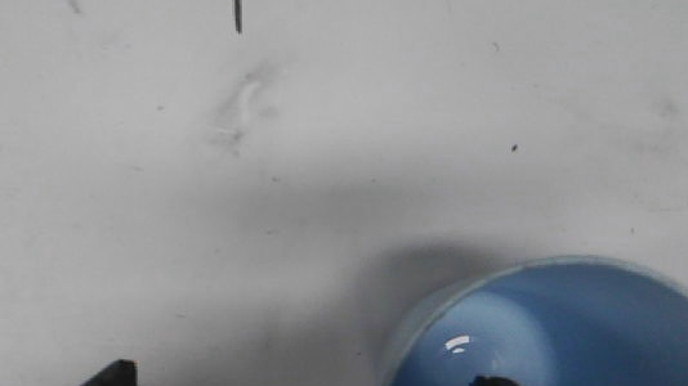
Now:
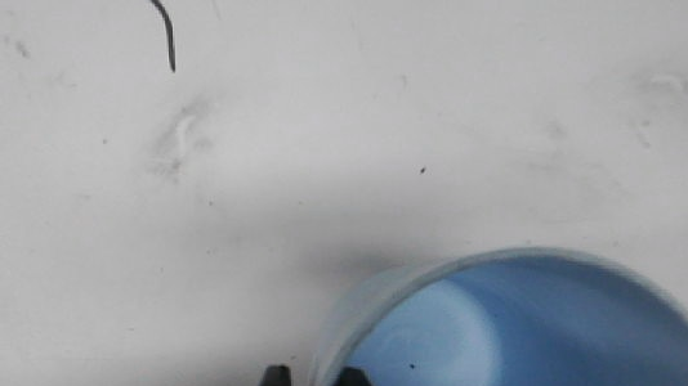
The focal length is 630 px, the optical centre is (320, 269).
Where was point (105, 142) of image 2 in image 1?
[159, 108]
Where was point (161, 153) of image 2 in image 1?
[221, 122]
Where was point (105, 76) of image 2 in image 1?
[162, 36]
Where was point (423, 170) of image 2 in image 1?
[514, 147]
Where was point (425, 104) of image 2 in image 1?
[518, 75]
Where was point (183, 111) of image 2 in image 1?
[247, 76]
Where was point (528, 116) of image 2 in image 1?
[635, 91]
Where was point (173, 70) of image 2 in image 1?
[238, 31]
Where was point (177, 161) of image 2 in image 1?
[238, 132]
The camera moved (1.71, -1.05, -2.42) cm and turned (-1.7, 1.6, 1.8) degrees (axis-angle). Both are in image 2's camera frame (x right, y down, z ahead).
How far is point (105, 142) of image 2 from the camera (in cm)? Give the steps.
Match in image 1: (159, 108)
Lens distortion: small
With the camera's turn undone = (159, 108) rotated by (1.7, -1.6, -1.8) degrees = (133, 92)
Shift in y = 92 - 142 = -50 px
Pixels from centre = 92 - 269 = -177 px
Depth = (focal length * move down - pixels from centre * move ahead) / shift = (630 * (-1.05) - (-177) * (-2.42)) / (-50) = (-661.5 - 428.34) / (-50) = -1089.84 / (-50) = 21.8 cm
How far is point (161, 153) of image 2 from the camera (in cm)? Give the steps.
Match in image 1: (221, 122)
Lens distortion: small
With the camera's turn undone = (221, 122) rotated by (1.7, -1.6, -1.8) degrees = (197, 105)
Shift in y = 105 - 153 = -48 px
Pixels from centre = 105 - 269 = -164 px
Depth = (focal length * move down - pixels from centre * move ahead) / shift = (630 * (-1.05) - (-164) * (-2.42)) / (-48) = (-661.5 - 396.88) / (-48) = -1058.38 / (-48) = 22.0 cm
